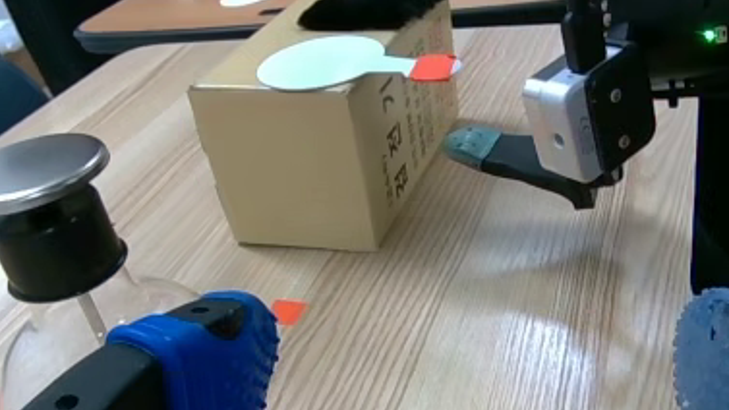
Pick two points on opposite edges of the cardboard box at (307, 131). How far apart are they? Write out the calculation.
Actual size ≈ 13.0 cm
Edge pixels: (221, 64), (401, 204)
Apparent size = √((401 - 221)² + (204 - 64)²) = 228 px
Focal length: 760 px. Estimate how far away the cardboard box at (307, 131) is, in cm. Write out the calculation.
Distance = focal length · actual size / apparent size = 760 · 13.0 / 228 = 43.3 cm
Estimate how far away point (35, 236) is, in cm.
23.4
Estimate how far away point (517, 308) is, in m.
0.386
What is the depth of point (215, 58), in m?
0.758
